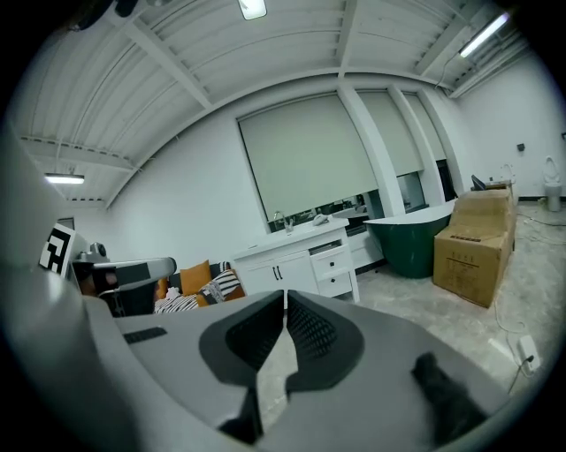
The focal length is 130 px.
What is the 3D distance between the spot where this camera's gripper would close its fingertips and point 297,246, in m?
1.00

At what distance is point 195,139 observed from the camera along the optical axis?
162.4 cm

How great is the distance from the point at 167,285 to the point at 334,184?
9.851 feet

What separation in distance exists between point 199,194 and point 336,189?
1.88 metres

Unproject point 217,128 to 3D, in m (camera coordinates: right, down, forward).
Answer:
(-0.970, -1.420, 1.575)

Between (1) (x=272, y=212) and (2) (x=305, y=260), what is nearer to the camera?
(2) (x=305, y=260)

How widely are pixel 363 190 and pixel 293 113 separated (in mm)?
1511

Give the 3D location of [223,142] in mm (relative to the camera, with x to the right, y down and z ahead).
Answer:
(-848, -1153, 1581)

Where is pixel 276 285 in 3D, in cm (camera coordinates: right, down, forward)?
(-7.4, 53.8, 113.6)

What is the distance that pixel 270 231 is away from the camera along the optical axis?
1808 mm

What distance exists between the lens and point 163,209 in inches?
69.38

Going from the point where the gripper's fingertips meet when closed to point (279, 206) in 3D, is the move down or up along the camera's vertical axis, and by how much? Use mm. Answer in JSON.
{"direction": "up", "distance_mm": 313}

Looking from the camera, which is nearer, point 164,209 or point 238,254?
point 238,254

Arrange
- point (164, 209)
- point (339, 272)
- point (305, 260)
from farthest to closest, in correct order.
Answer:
point (164, 209)
point (305, 260)
point (339, 272)

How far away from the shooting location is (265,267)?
1128 mm

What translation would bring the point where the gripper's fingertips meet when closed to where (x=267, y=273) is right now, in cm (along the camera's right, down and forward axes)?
(-14.3, 36.7, 102.5)

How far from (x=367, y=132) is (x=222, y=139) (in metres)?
1.98

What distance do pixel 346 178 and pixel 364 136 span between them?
682 millimetres

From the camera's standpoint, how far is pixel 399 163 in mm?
1544

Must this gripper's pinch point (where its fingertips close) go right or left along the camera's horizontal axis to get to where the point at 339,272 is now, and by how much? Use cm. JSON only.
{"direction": "right", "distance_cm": 42.7}

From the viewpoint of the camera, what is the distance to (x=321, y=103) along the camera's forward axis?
5.146 ft

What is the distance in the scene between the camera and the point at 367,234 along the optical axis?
1.48 m

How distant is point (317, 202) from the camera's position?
1.71 metres

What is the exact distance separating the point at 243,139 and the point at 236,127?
0.648 feet

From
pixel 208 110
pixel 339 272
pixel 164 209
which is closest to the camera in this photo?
pixel 339 272

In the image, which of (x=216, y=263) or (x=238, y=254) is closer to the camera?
(x=238, y=254)

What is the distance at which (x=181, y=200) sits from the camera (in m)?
1.71
